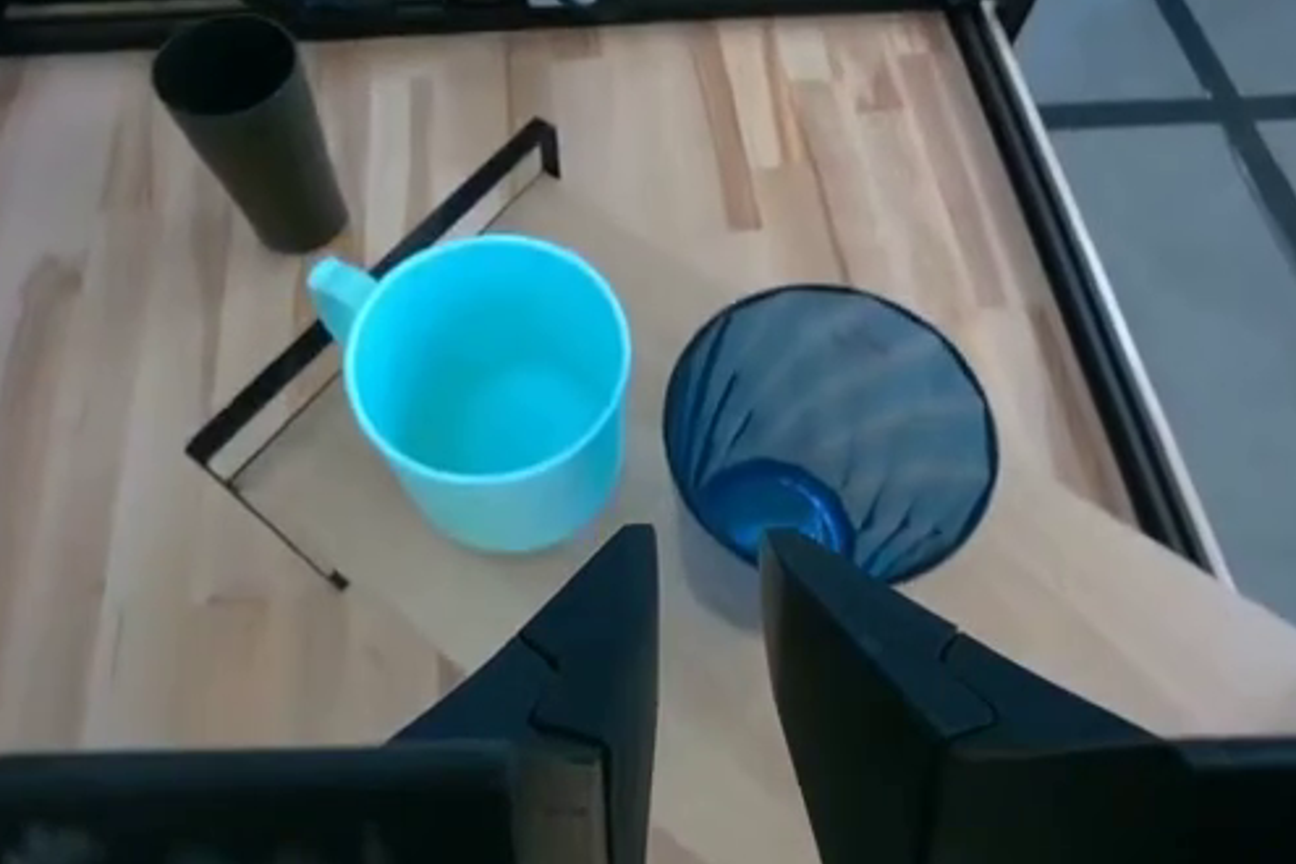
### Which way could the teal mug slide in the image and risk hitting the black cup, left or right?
left

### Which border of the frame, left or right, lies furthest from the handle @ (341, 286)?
right

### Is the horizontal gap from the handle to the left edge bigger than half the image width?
no

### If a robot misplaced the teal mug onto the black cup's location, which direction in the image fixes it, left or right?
right

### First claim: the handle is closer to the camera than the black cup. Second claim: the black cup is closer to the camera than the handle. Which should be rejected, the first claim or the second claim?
the second claim

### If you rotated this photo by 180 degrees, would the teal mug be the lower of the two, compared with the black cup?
no

